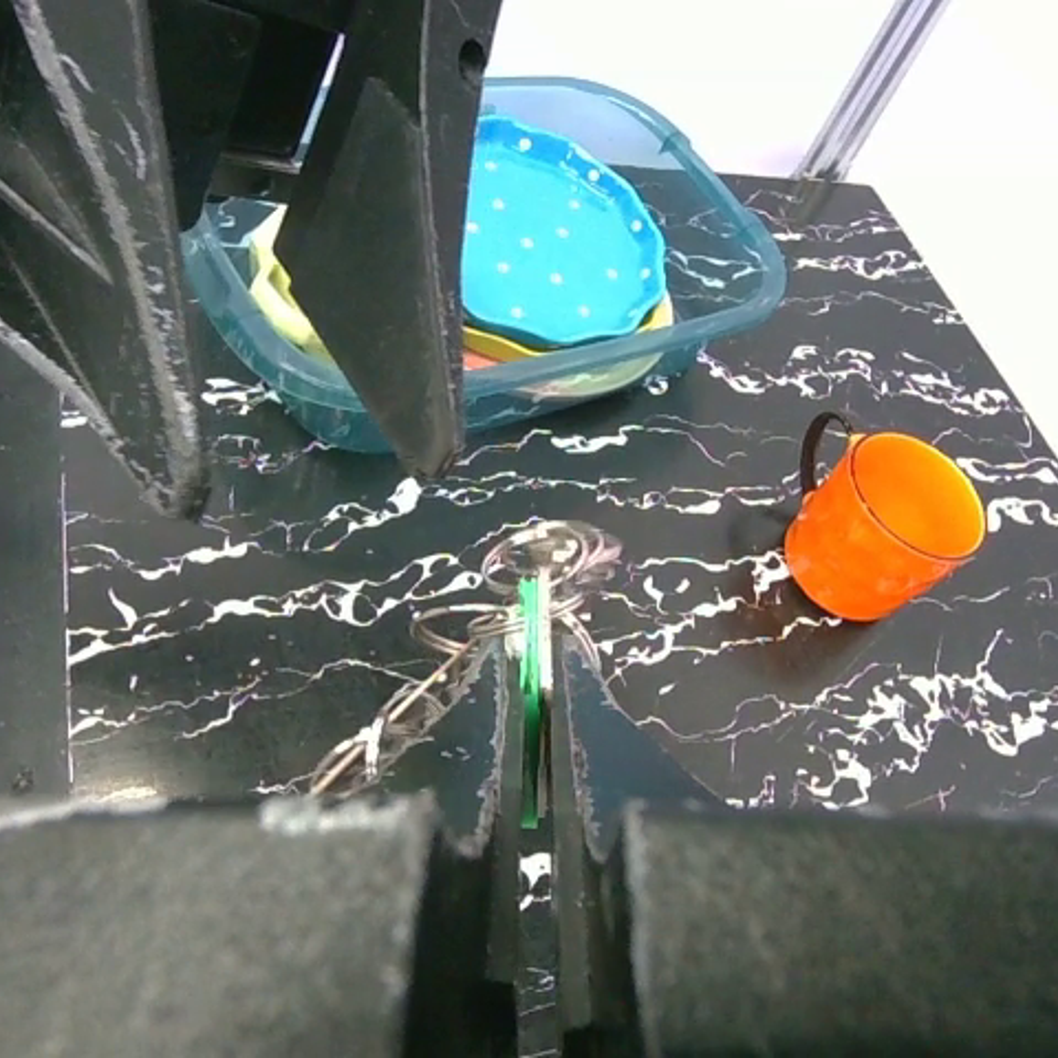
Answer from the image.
[INFO] the cup distance to camera: 47.3 cm.
[INFO] the cup breadth: 9.6 cm.
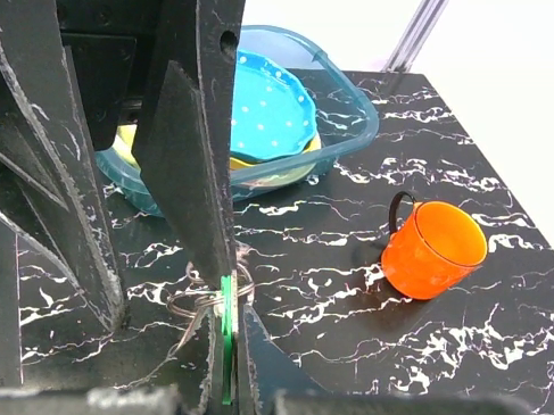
[INFO] the cup distance to camera: 48.2 cm.
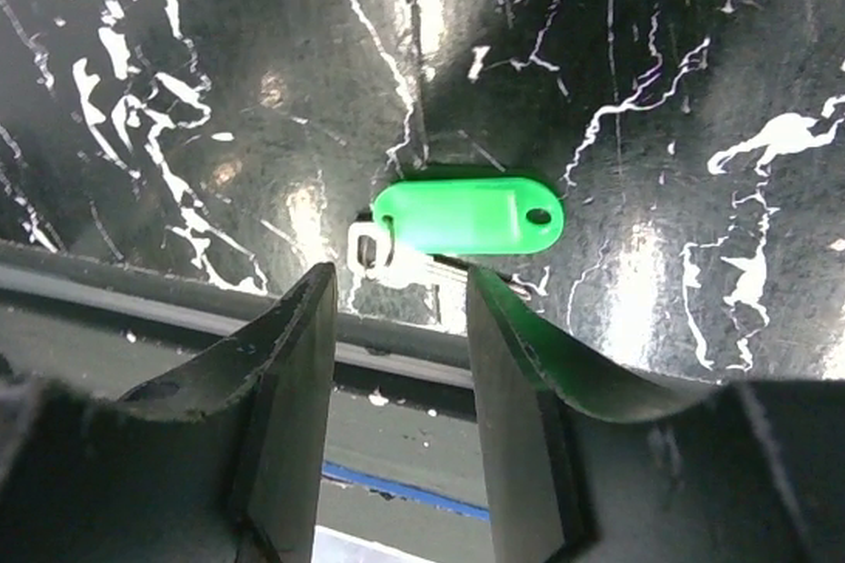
[INFO] the green key distance to camera: 14.8 cm.
